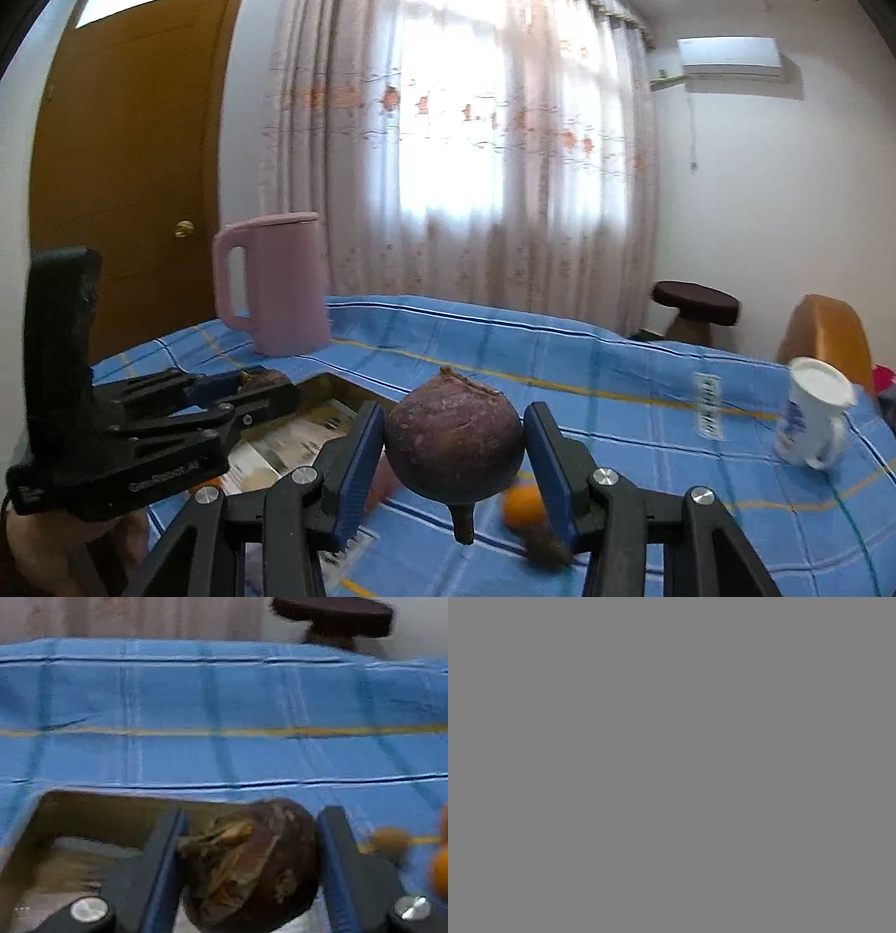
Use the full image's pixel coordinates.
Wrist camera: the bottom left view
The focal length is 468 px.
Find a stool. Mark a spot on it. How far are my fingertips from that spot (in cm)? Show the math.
Where the fingertips would meet: pixel (250, 824), depth ≈ 13.1 cm
Stool: pixel (333, 614), depth ≈ 207.7 cm
Ahead = object depth - fingertip depth = 207.7 - 13.1 = 194.6 cm
Right of the fingertips ≈ 37.5 cm
Down from the fingertips ≈ -44.0 cm
Distance = sqrt(ahead^2 + right^2 + down^2) = sqrt(194.6^2 + 37.5^2 + (-44.0)^2) = 203.0 cm
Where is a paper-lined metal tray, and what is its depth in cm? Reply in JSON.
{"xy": [83, 831], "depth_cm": 25.7}
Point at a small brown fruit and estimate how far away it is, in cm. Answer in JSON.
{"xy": [391, 838], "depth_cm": 27.4}
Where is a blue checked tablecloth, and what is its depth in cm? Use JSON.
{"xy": [188, 715], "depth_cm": 42.5}
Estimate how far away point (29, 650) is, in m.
0.43
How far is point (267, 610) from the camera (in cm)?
261.0
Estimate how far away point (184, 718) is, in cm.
42.3
